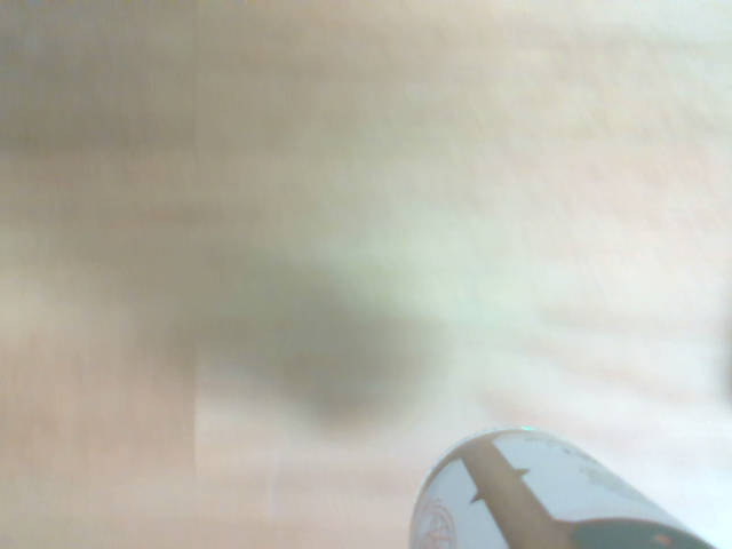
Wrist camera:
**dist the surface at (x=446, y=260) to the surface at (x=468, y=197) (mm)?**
21 millimeters

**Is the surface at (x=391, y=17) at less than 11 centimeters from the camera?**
no

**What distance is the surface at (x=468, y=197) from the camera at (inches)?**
8.7 inches

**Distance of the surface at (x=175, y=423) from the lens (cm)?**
22.4 centimeters

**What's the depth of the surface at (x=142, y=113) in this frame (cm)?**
22.0 centimeters

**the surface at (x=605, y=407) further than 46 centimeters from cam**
no

